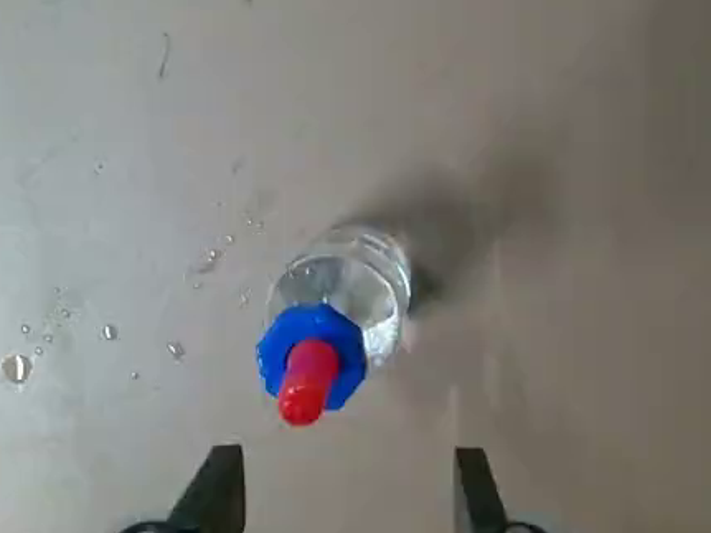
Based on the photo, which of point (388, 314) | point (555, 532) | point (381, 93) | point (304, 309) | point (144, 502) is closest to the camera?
point (304, 309)

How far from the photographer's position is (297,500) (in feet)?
1.130

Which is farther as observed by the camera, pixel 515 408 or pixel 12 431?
pixel 12 431

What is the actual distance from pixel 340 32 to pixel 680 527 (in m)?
0.300

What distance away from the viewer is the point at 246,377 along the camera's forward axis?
0.330m

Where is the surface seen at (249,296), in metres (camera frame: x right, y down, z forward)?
(-0.052, 0.015, 0.319)

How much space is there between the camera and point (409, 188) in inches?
11.66

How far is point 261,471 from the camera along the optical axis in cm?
34.2

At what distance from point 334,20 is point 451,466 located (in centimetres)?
22.6

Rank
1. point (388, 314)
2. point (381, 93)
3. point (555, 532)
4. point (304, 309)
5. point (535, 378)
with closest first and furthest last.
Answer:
1. point (304, 309)
2. point (388, 314)
3. point (381, 93)
4. point (535, 378)
5. point (555, 532)

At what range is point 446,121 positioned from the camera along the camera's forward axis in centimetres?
28.7

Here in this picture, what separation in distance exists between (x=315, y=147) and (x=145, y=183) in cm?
8.5

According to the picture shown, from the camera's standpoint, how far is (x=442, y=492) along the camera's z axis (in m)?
0.334

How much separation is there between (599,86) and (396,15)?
95 millimetres

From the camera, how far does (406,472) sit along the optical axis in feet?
1.093

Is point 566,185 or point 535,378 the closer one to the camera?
point 566,185

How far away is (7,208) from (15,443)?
129 millimetres

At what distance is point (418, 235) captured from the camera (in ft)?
0.988

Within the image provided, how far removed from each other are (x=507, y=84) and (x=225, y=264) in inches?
6.21

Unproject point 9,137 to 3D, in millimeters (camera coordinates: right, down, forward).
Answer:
(-166, -62, 312)

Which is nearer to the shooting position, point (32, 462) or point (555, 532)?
point (555, 532)

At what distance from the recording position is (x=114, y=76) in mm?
299

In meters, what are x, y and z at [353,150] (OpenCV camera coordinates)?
(0.000, -0.053, 0.295)
